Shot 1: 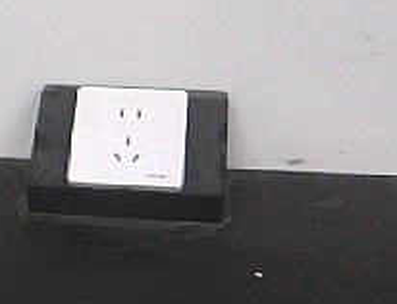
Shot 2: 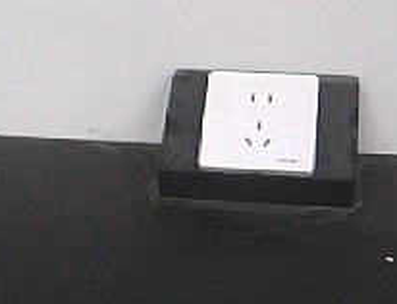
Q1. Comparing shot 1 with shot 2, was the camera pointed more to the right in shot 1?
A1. Yes.

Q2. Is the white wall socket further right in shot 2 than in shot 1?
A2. Yes.

